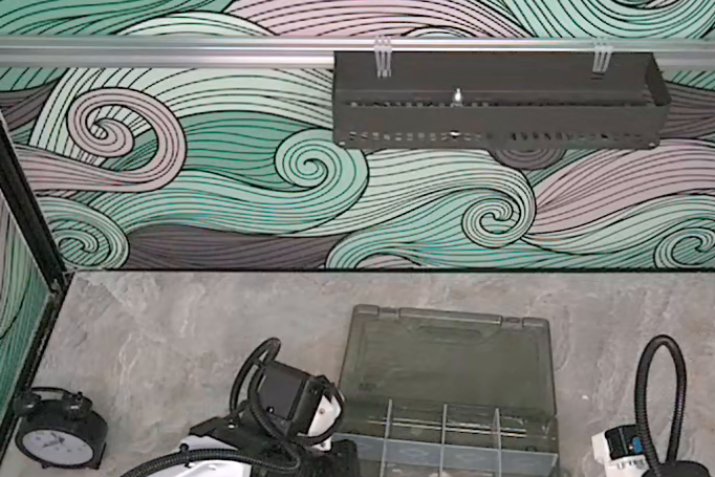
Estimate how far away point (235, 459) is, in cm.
63.3
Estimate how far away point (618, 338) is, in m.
1.152
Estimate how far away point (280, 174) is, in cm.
114.4
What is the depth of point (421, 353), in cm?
114.4
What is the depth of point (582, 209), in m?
1.192
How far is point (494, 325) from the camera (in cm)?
117.2
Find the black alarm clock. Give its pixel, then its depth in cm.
(60, 429), 94.6 cm
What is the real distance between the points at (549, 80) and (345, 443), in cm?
53.1
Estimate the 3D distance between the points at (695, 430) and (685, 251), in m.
0.343
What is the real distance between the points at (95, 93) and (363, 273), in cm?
47.6
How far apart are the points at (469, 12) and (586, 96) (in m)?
0.184
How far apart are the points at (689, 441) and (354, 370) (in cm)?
47.0
